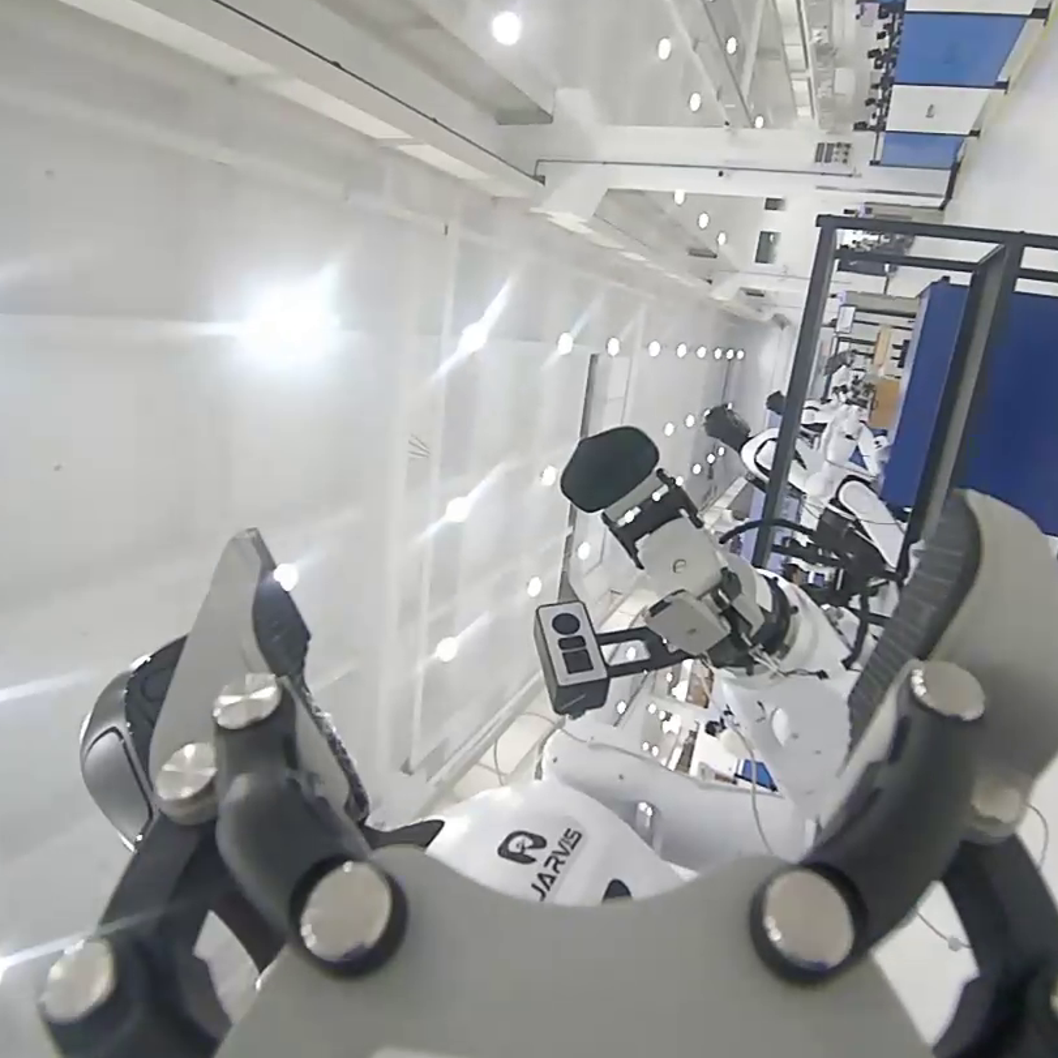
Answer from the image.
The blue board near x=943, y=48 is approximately 0.5 meters in width.
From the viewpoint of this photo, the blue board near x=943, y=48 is 4.1 meters away.
